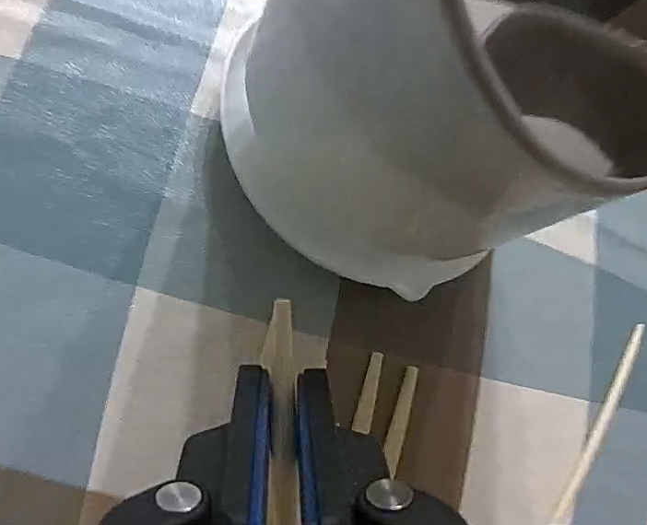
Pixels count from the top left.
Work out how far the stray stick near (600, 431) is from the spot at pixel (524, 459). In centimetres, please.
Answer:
That's roughly 4.9 cm.
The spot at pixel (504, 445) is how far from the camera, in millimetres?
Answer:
The camera is 202 mm from the spot at pixel (504, 445).
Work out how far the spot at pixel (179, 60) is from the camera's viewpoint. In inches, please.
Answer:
It's about 7.3 in away.
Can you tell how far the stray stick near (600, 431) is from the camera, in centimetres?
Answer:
Somewhere near 22.5 cm.
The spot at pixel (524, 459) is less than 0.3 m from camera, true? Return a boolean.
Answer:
True
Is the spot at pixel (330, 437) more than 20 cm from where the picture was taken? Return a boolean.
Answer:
False
